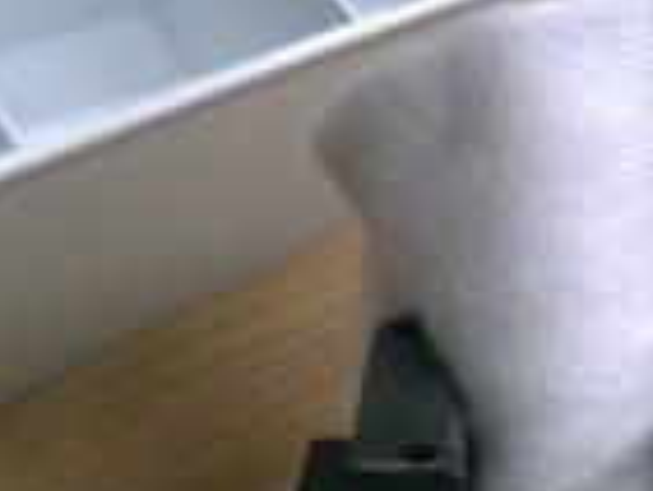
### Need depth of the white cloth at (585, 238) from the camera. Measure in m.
0.085 m

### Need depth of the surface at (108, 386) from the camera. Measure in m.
0.248 m

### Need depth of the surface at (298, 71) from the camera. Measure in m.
0.195 m

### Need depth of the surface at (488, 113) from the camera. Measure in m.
0.088 m

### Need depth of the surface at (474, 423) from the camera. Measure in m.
0.089 m

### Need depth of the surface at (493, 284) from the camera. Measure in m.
0.088 m

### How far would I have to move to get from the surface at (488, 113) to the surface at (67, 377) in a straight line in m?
0.179 m

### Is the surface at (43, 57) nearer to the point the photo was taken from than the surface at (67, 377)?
No

